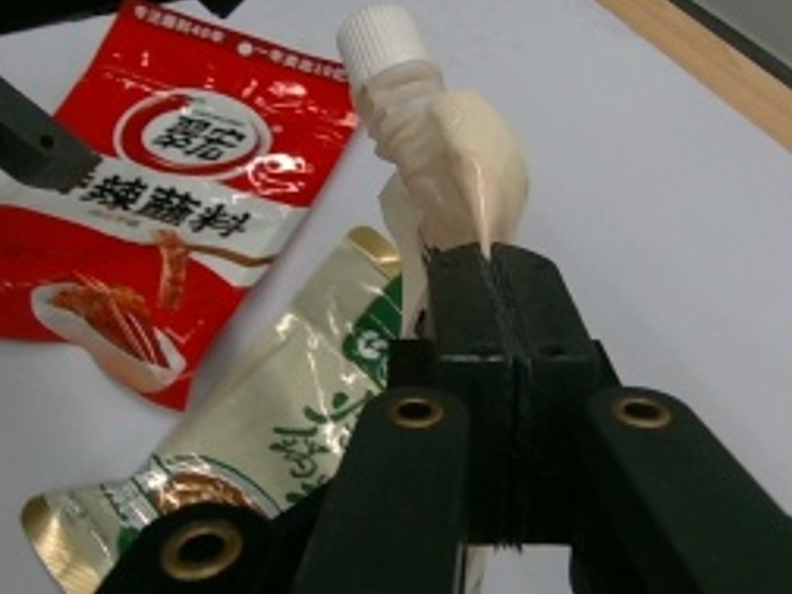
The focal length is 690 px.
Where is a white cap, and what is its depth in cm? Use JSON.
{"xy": [378, 39], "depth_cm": 11.8}
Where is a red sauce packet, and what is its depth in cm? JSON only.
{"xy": [111, 265], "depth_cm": 28.9}
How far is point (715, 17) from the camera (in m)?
1.549
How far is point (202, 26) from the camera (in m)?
0.406
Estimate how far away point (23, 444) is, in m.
0.261
